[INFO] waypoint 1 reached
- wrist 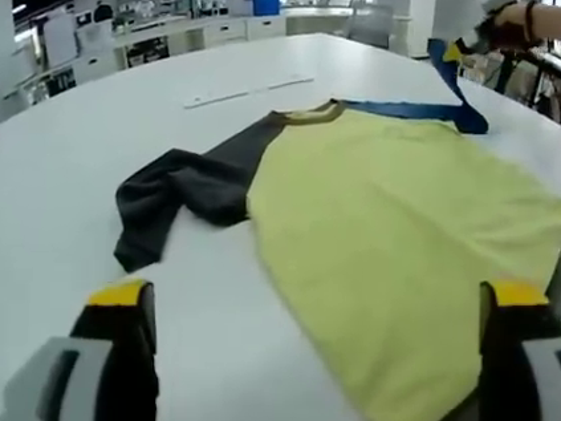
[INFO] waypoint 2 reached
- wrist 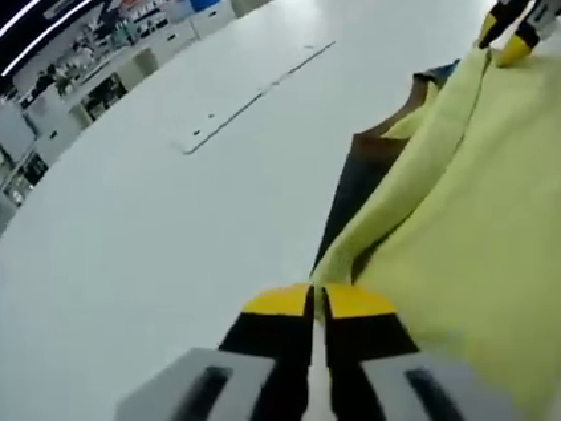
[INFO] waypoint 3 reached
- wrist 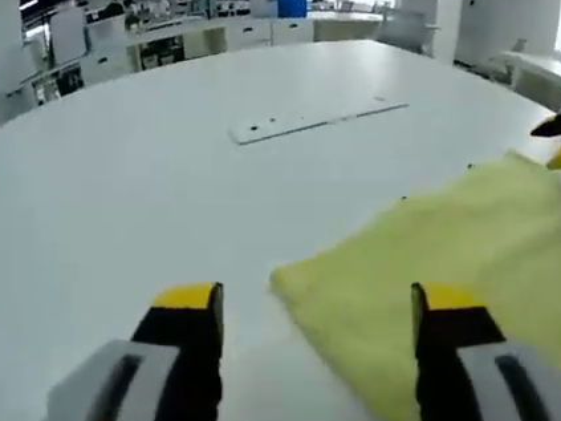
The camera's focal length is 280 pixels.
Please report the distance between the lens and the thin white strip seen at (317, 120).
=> 15.0 in
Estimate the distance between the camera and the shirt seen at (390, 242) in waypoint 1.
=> 9.4 in
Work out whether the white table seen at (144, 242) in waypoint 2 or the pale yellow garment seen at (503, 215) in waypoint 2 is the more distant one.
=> the white table
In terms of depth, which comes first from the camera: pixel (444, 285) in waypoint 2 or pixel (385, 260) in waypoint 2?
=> pixel (444, 285) in waypoint 2
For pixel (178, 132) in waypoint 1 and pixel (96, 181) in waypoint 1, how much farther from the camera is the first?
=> 3.6 in
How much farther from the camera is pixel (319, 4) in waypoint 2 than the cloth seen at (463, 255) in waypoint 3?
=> 16.9 in
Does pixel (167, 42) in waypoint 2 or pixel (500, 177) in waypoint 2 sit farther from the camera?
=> pixel (167, 42) in waypoint 2
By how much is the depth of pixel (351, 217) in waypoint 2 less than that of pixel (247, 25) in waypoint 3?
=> 65.4 in
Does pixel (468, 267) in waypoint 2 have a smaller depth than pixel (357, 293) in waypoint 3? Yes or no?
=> yes
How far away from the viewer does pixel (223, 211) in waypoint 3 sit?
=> 9.9 in
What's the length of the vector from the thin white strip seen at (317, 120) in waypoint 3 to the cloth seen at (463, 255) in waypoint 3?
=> 10.8 in
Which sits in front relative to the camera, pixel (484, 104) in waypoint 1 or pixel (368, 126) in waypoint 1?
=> pixel (368, 126) in waypoint 1
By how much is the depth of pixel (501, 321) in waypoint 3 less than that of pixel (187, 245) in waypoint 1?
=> 4.6 in
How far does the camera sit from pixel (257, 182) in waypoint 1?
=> 12.2 in
